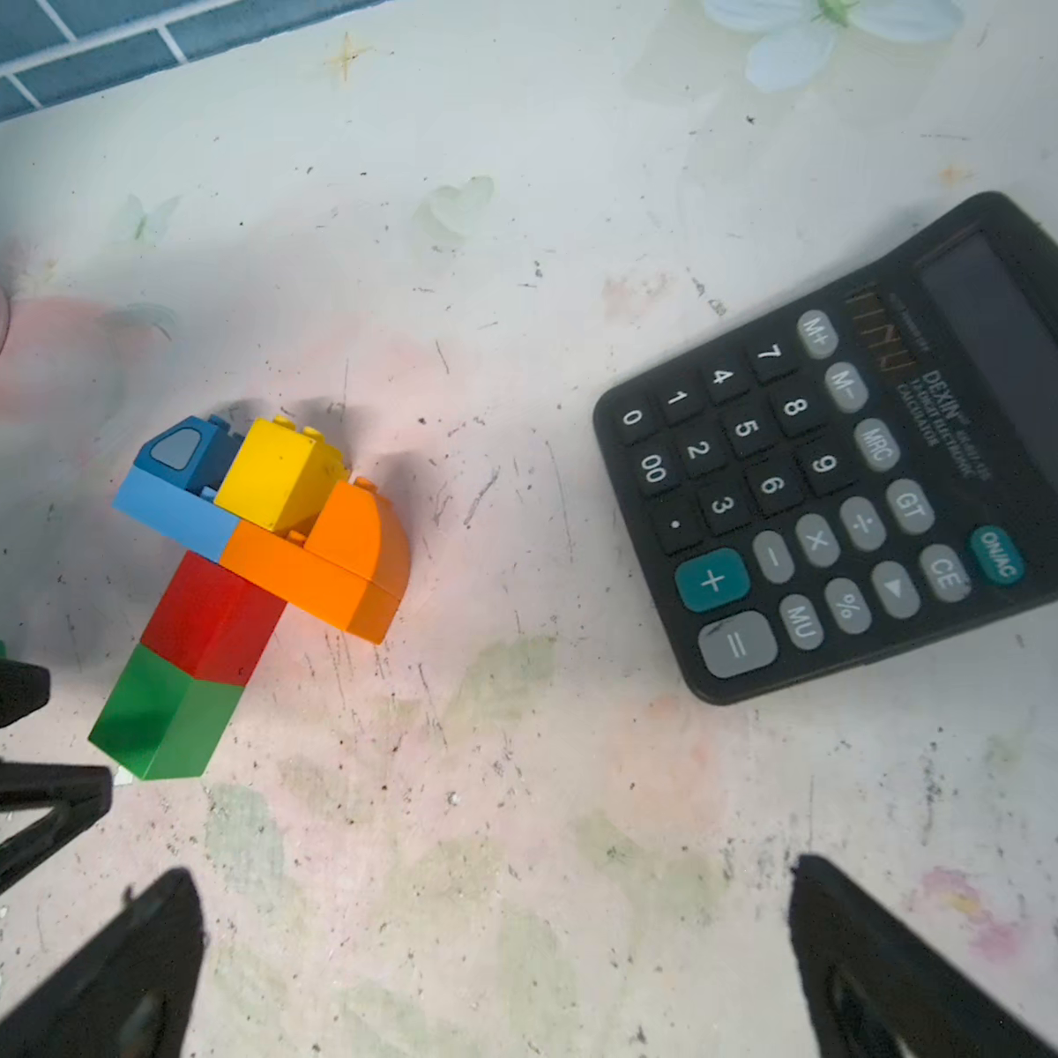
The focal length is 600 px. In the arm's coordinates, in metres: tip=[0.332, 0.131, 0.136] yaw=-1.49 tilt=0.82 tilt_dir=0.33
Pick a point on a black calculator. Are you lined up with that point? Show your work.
Black calculator: at (909, 448)
Spot straight below the gripper: (575, 821)
Error right in the picture ≈ 0.117 m
Error up in the picture ≈ 0.112 m
Picture right, in the arm's axes = (cos(yaw), sin(yaw)) = (cos(-1.49), sin(-1.49)) = (0.081, -0.997)
Picture up, in the arm's axes = (-sin(yaw), cos(yaw)) = (0.997, 0.081)
Move = error right × picture right + error up × picture up = 0.117 × (0.081, -0.997) + 0.112 × (0.997, 0.081) = (0.121, -0.108) m
New position = tip + move = (0.332, 0.131) + (0.121, -0.108) = (0.453, 0.023) m
Length of the move = √(0.121² + (-0.108)²) = 0.162 m
Lined up (within 0.02 m)? 0.162 ≥ 0.02, so no
